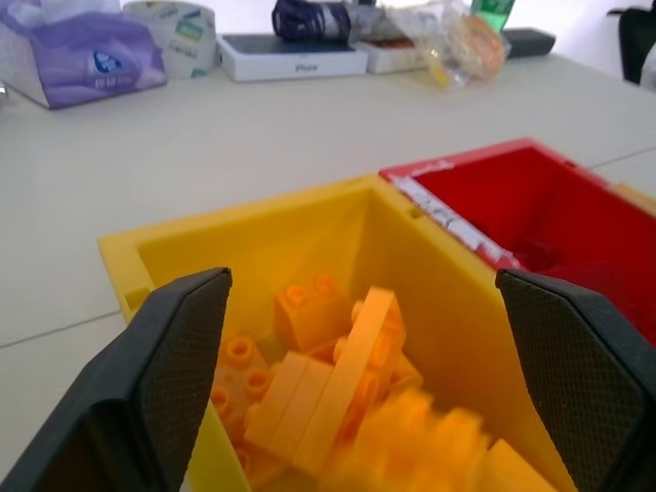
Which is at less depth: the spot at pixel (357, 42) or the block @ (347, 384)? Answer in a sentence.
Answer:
The spot at pixel (357, 42) and the block @ (347, 384) differ in depth, and the closer of them is the block @ (347, 384).
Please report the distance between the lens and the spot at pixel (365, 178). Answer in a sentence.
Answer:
The spot at pixel (365, 178) appears at a camera distance of 7.4 inches.
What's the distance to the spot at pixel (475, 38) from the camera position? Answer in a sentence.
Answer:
The distance between the lens and the spot at pixel (475, 38) is 22.4 inches.
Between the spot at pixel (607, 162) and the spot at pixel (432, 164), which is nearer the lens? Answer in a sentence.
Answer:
Between the spot at pixel (432, 164) and the spot at pixel (607, 162), the one more in the foreground is the spot at pixel (432, 164).
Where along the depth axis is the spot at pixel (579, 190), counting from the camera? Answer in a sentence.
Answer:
The depth at the spot at pixel (579, 190) is 9.0 inches.
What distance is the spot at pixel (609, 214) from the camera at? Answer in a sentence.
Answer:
Seen from the camera, the spot at pixel (609, 214) lies at a depth of 8.6 inches.
